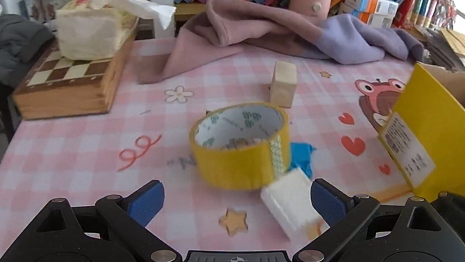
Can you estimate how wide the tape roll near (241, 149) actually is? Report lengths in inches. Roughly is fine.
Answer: 3 in.
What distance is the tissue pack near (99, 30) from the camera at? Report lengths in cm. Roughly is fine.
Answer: 26 cm.
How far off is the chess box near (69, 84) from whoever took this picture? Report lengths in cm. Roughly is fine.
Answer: 25 cm.
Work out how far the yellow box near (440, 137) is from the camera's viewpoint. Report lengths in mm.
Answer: 201 mm.
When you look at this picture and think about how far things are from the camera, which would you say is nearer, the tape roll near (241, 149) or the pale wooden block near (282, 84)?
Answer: The tape roll.
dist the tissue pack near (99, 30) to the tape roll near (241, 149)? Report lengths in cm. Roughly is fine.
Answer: 23 cm.
